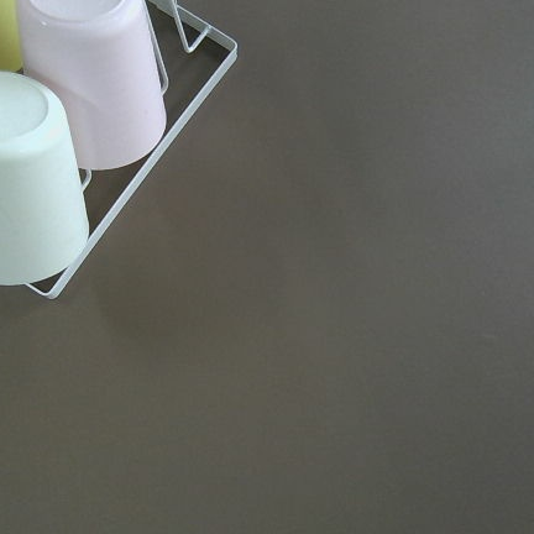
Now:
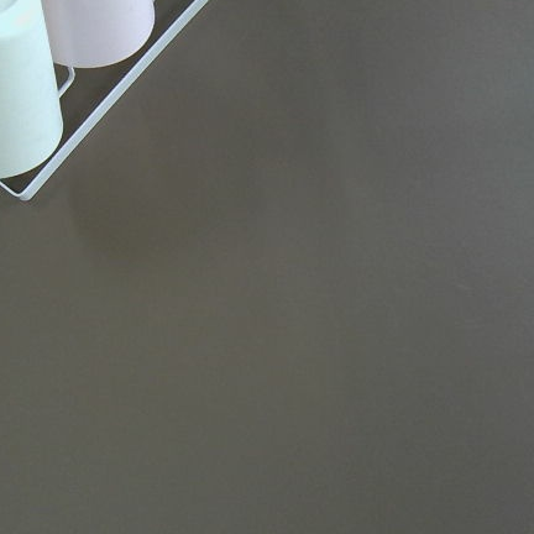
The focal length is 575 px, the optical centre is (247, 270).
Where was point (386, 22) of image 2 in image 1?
[376, 96]
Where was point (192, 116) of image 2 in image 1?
[205, 201]
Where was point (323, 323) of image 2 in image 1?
[355, 387]
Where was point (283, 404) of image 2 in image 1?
[327, 476]
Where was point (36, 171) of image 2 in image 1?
[64, 271]
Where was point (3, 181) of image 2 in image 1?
[34, 284]
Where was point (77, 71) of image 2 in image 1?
[94, 172]
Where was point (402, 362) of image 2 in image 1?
[440, 419]
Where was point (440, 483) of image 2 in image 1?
out of view
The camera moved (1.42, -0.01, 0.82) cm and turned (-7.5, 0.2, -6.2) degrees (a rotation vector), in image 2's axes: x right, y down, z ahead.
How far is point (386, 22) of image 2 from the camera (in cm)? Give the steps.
In image 1: (376, 96)
Lens distortion: small
Without the rotation = (376, 96) rotated by (7.5, -0.2, 6.2) degrees = (403, 26)
Disparity in x = 403 - 386 = 17 px
Pixels from centre = 403 - 247 = 156 px
Depth = (focal length * move right - pixels from centre * move ahead) / disparity = (575 * 1.42 - 156 * 0.82) / 17 = (816.5 - 127.92) / 17 = 688.58 / 17 = 40.5 cm
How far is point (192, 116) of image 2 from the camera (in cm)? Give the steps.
In image 1: (205, 201)
Lens distortion: small
Without the rotation = (205, 201) rotated by (7.5, -0.2, 6.2) degrees = (214, 119)
Disparity in x = 214 - 192 = 22 px
Pixels from centre = 214 - 247 = -33 px
Depth = (focal length * move right - pixels from centre * move ahead) / disparity = (575 * 1.42 - (-33) * 0.82) / 22 = (816.5 - (-27.06)) / 22 = 843.56 / 22 = 38.3 cm
